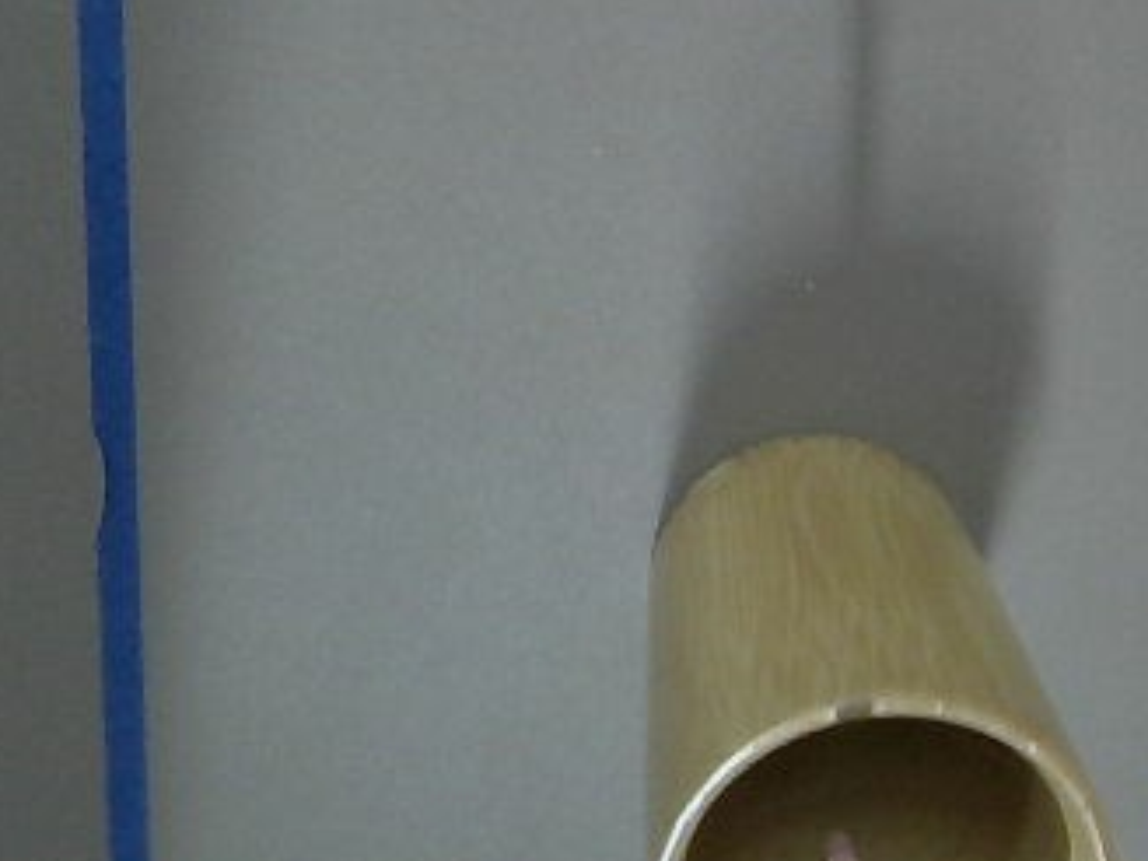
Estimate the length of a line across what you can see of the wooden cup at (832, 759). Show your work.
Real size ≈ 7.6 cm
Edge pixels: (652, 759), (1076, 759)
Size in pixels = 1076 - 652 = 424 px
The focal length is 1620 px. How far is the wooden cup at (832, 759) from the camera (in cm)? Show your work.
Depth = focal length · real size / size in pixels = 1620 · 7.6 / 424 = 29.0 cm
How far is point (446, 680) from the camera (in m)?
0.399
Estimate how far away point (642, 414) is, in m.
0.389
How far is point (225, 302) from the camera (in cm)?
37.7
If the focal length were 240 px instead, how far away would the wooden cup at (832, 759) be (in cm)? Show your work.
Depth = focal length · real size / size in pixels = 240 · 7.6 / 424 = 4.3 cm
